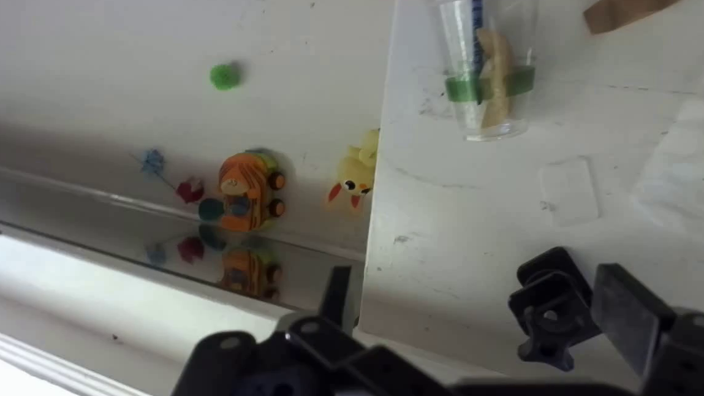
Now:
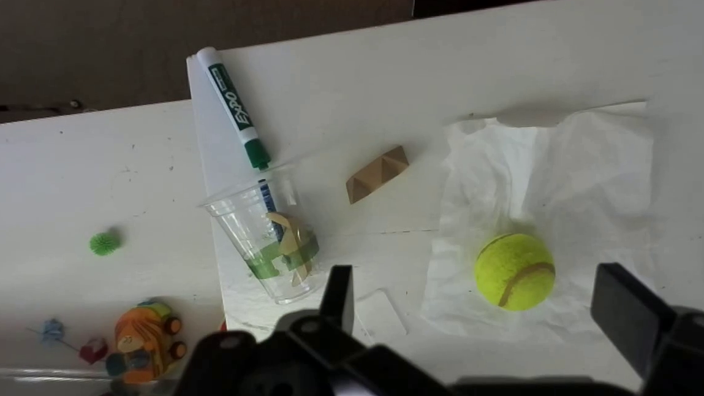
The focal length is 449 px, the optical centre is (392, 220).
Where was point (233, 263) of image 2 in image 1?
[405, 94]
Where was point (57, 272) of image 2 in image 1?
[168, 101]
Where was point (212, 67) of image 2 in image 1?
out of view
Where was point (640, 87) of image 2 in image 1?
out of view
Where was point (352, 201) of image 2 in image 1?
[587, 34]
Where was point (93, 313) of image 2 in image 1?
[196, 152]
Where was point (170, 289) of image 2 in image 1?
[281, 142]
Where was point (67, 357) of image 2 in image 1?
[163, 192]
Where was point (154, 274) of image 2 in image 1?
[267, 122]
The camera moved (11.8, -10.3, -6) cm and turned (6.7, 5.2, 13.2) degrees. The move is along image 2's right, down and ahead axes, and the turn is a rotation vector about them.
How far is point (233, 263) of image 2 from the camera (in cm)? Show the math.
Match in image 1: (405, 94)
Lens distortion: small
Corrected for the turn = (405, 94) rotated by (-6.7, -5.2, -13.2) degrees = (342, 153)
Parallax in y = 153 − 263 = -110 px
Pixels from centre = 153 − 220 = -67 px
Depth = (focal length × move down − pixels from centre × move ahead) / parallax = (449 × (-10.3) − (-67) × (-6)) / (-110) = (-4624.7 − 402) / (-110) = -5026.7 / (-110) = 45.7 cm
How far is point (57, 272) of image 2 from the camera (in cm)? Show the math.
Match in image 1: (168, 101)
Lens distortion: small
Corrected for the turn = (168, 101) rotated by (-6.7, -5.2, -13.2) degrees = (103, 211)
Parallax in y = 211 − 272 = -61 px
Pixels from centre = 211 − 220 = -9 px
Depth = (focal length × move down − pixels from centre × move ahead) / parallax = (449 × (-10.3) − (-9) × (-6)) / (-61) = (-4624.7 − 54) / (-61) = -4678.7 / (-61) = 76.7 cm
